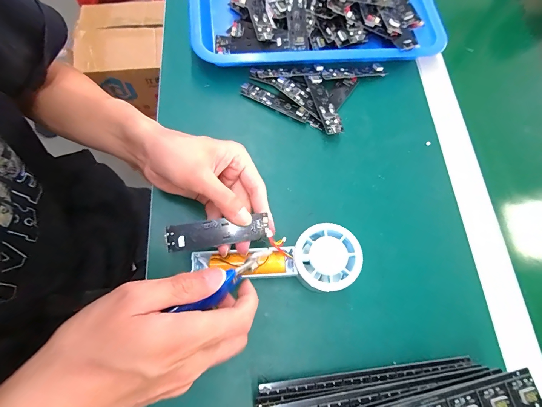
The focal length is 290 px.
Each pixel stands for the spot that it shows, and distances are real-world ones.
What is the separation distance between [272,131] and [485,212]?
0.273m

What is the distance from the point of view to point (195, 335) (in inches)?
7.08

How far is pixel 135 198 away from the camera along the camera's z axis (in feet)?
1.627

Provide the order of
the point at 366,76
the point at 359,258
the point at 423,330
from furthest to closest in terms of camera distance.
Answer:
the point at 366,76, the point at 423,330, the point at 359,258

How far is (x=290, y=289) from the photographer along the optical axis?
0.955 ft

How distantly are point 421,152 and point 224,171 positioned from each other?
0.249 m

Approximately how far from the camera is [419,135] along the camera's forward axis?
36.9cm

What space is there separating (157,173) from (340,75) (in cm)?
25.7

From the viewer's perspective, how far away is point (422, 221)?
1.099ft

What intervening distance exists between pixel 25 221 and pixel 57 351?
0.186 meters

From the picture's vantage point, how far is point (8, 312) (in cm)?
29.2

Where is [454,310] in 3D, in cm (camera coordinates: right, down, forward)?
(19.0, 11.1, 30.4)

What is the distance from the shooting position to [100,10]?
666 millimetres

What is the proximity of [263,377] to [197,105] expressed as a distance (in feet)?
1.034

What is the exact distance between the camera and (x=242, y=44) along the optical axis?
0.376 m

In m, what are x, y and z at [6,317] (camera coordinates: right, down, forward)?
(-0.260, 0.112, 0.289)

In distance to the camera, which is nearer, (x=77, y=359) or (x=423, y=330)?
(x=77, y=359)

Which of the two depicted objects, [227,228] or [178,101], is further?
[178,101]

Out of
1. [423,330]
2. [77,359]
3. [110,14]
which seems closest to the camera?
[77,359]

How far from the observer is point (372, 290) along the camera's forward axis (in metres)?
0.312

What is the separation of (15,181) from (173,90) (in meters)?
0.199

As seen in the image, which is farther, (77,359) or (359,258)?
(359,258)

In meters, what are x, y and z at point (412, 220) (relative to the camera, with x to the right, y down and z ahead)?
(0.161, 0.020, 0.335)
